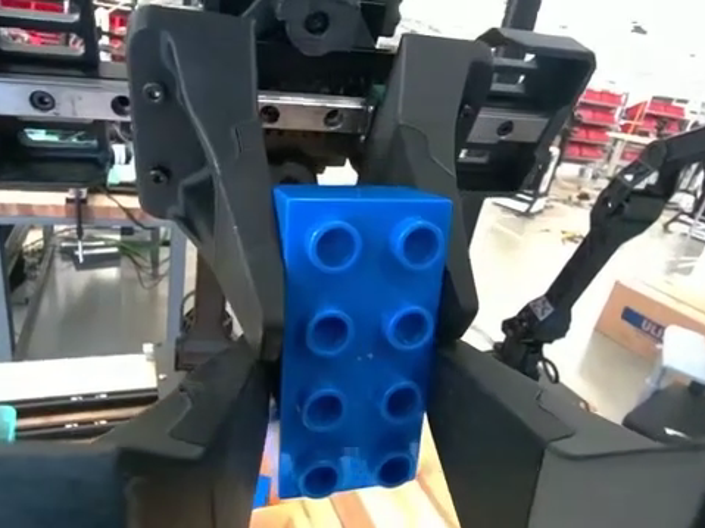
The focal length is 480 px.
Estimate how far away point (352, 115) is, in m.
0.15
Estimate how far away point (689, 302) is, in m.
2.93
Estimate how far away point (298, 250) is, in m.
0.09
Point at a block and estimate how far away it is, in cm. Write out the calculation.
Position in the image: (358, 353)
Edges: (285, 341), (435, 339)
Size in pixels = √((435 − 285)² + (341 − 339)²) = 150 px
True size ≈ 3.1 cm
Distance = focal length × true size ÷ size in pixels = 480 × 3.1 ÷ 150 = 9.9 cm
